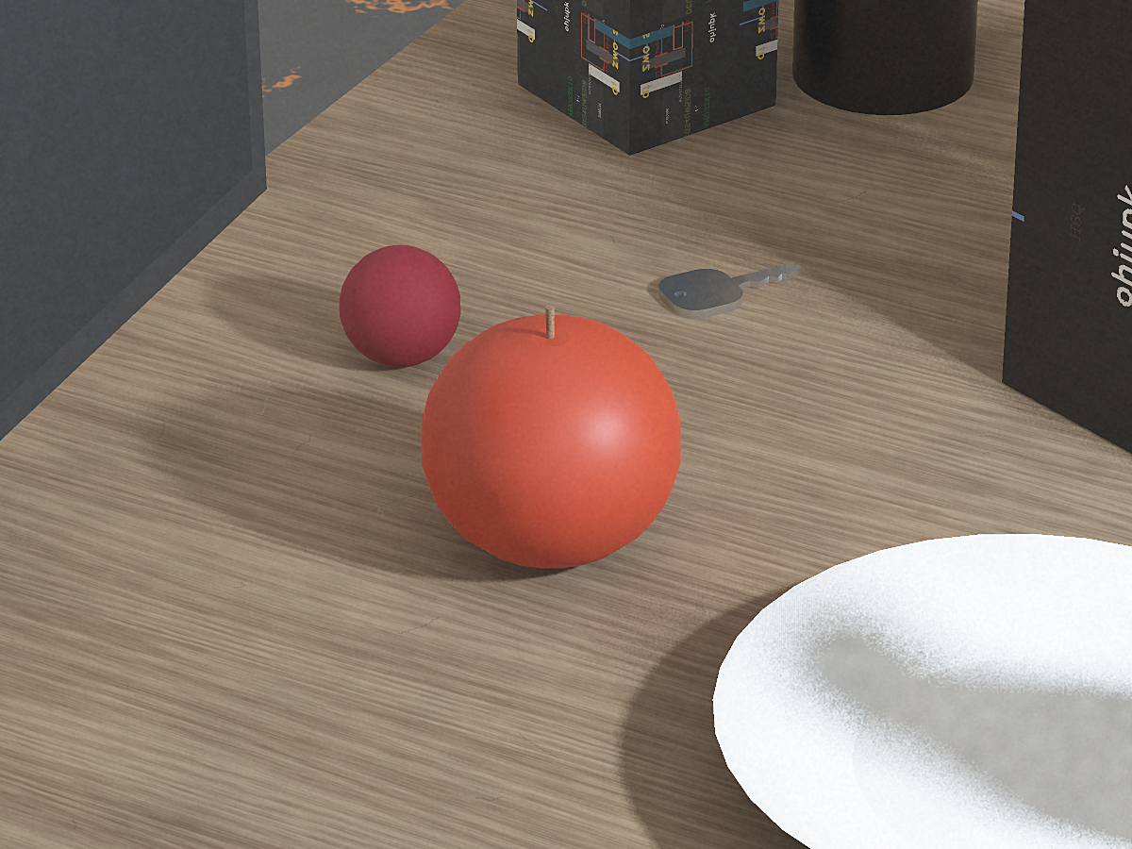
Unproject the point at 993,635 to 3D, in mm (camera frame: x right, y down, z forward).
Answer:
(125, 62, 1203)

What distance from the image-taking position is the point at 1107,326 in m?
1.288

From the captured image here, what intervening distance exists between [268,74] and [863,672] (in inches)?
81.21

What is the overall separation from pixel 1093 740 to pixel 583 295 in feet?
0.976

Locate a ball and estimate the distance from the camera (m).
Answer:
(399, 306), 1.323 m

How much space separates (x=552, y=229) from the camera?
142.8 cm

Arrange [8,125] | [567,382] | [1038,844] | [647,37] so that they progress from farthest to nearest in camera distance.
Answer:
1. [647,37]
2. [567,382]
3. [1038,844]
4. [8,125]

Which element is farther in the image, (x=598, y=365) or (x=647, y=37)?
(x=647, y=37)

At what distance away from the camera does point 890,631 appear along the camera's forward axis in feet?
3.932

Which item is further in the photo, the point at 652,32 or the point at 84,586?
the point at 652,32

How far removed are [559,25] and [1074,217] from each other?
270 mm

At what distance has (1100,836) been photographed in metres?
1.127

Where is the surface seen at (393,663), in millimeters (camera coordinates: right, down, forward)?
(-50, 70, 1205)

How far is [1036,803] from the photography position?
113.9cm

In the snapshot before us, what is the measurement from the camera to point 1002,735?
116.7 cm

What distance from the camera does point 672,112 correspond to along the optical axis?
4.844ft

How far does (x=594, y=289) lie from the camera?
1.392 metres

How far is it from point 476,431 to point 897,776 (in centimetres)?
16.4
